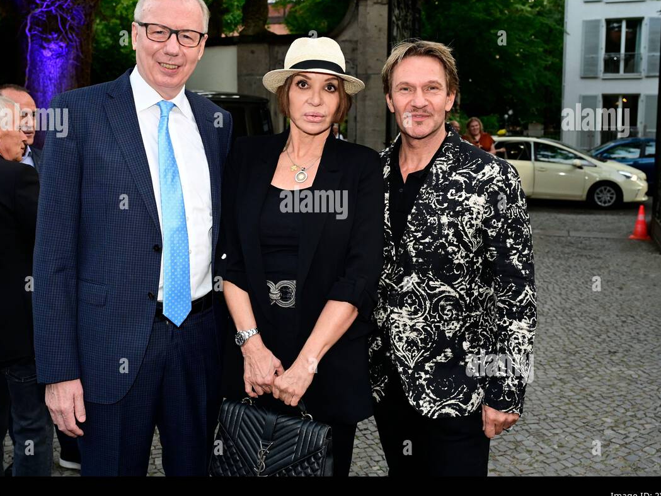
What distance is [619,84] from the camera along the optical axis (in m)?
35.8

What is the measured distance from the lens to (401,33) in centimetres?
1121

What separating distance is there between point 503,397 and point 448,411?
0.66 ft

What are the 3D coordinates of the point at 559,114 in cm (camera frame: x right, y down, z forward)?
(1335, -779, 4154)

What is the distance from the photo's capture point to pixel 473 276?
2616 mm

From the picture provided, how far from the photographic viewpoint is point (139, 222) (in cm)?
250

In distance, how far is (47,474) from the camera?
3406 millimetres

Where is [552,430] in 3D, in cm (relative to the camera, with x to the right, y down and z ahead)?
(146, 121, 476)

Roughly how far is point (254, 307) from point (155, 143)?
0.71 meters

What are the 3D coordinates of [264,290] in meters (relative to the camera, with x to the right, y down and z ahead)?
(-0.23, 0.15, 2.53)

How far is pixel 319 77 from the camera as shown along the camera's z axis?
262 centimetres

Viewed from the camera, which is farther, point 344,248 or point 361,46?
point 361,46

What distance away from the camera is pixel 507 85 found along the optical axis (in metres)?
23.1

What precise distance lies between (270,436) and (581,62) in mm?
37485

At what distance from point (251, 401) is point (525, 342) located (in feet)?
3.29

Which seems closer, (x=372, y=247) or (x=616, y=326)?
(x=372, y=247)

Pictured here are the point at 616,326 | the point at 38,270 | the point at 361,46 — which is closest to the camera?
the point at 38,270

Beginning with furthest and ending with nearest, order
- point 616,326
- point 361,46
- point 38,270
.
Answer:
1. point 361,46
2. point 616,326
3. point 38,270

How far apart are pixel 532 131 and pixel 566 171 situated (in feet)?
78.2

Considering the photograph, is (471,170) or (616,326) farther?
(616,326)

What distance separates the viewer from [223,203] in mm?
2676

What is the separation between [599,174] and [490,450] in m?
13.9

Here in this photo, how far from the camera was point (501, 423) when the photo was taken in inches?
100.0
